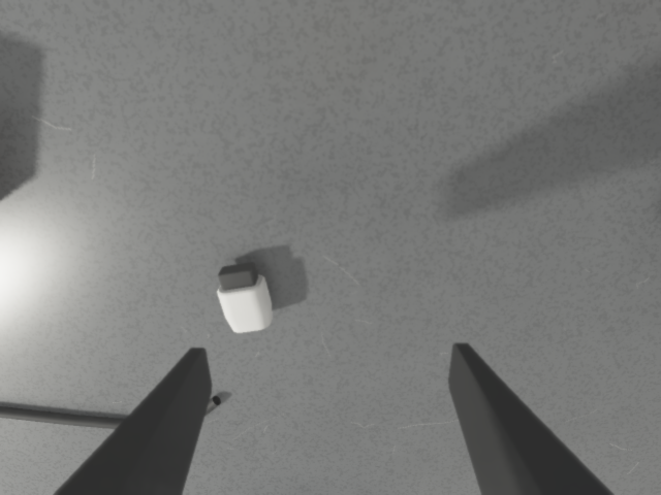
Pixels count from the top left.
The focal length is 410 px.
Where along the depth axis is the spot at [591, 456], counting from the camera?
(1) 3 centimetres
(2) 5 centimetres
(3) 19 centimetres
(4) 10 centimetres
(3) 19 centimetres
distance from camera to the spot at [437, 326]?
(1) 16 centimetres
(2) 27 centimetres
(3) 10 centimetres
(1) 16 centimetres
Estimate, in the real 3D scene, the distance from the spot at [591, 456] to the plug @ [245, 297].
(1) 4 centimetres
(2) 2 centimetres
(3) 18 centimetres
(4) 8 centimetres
(3) 18 centimetres
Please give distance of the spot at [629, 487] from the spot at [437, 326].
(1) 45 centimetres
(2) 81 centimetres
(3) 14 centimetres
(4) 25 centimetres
(3) 14 centimetres
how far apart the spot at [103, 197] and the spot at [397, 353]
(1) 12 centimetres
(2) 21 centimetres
(1) 12 centimetres
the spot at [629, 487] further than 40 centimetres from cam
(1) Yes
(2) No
(2) No
